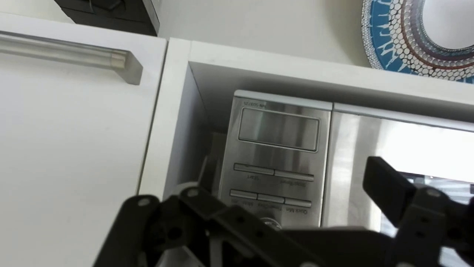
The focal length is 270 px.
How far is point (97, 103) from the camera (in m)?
0.222
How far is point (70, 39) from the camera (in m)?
0.226
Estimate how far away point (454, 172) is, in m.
0.232
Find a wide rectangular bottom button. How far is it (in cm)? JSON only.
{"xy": [290, 201], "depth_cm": 22.5}
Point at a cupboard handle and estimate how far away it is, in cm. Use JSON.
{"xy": [79, 54], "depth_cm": 19.3}
